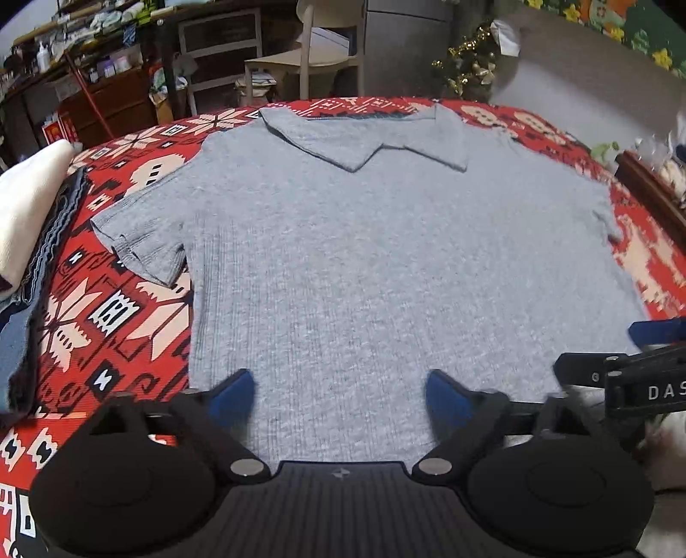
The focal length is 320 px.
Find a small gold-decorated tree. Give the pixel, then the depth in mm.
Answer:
(470, 65), 1143 mm

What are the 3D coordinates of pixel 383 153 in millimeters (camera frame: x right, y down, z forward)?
(43, -154, 310)

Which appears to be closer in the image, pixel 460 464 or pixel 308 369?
pixel 460 464

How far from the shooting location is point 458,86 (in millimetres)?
1224

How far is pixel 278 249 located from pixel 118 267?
0.443ft

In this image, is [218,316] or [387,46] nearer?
[218,316]

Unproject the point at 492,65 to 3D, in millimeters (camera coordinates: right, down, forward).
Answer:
(725, -1129, 1104)

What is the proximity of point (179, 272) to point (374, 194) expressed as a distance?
171 millimetres

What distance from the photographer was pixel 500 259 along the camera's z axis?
0.726 ft

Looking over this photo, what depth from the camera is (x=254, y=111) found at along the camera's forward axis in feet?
1.312

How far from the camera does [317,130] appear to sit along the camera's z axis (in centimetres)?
32.1

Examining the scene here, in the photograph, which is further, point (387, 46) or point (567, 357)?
point (387, 46)

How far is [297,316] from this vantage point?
186 mm

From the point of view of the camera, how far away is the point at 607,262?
231 mm

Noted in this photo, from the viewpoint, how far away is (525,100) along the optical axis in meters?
1.095

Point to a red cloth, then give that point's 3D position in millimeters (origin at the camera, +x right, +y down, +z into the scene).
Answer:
(107, 326), at (-162, 19, 176)

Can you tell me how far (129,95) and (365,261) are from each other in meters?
1.733

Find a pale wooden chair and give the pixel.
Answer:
(309,56)

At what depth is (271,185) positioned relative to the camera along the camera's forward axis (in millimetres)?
266

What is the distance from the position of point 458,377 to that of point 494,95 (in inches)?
66.96
